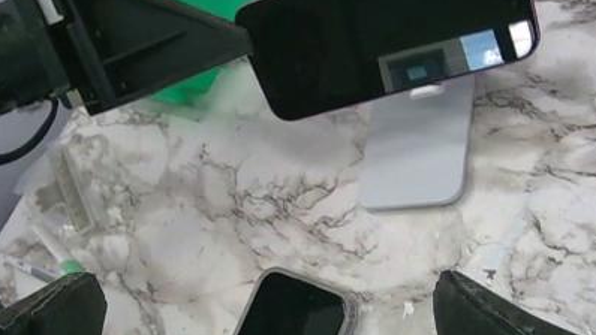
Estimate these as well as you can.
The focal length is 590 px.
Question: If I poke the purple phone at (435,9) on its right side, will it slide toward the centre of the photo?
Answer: yes

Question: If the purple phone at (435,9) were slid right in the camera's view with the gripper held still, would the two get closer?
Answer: no

